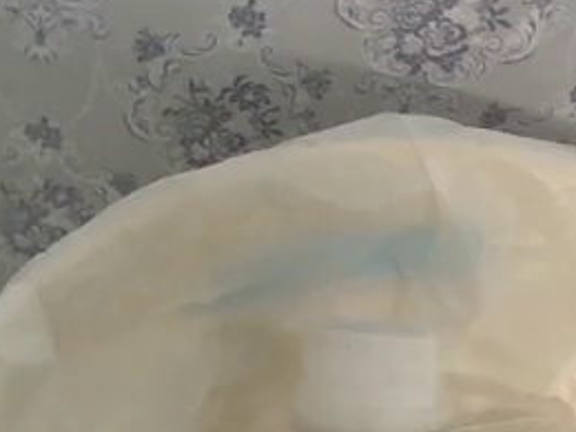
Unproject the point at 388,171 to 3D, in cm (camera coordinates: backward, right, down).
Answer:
(-21.1, 2.5, -1.1)

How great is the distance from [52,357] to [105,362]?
0.063 ft

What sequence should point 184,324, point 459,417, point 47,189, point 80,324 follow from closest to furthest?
point 80,324, point 184,324, point 459,417, point 47,189

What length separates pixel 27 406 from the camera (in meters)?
0.170

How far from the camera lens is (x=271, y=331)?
0.246 m

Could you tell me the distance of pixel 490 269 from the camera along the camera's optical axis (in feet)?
0.793

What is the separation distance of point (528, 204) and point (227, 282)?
0.080 m

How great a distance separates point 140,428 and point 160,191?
60 mm

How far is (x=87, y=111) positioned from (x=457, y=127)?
0.456 ft

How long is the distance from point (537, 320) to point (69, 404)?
0.140m

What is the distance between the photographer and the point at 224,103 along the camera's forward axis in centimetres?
30.2

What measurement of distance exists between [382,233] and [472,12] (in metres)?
0.087

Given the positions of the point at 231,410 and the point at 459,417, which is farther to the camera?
the point at 459,417

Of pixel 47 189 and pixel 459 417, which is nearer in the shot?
pixel 459 417

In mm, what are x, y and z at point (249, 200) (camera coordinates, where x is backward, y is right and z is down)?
(-199, -8, -3)

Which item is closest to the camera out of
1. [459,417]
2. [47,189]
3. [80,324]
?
[80,324]

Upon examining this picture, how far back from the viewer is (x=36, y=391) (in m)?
0.171

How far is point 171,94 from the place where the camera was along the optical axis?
0.299 metres

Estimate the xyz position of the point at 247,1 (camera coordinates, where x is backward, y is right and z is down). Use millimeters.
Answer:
(-270, -11, -64)

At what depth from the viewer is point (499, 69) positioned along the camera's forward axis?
0.930 ft

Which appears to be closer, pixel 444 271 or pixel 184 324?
pixel 184 324

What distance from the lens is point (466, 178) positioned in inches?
8.57

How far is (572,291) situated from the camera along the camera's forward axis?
0.245 m
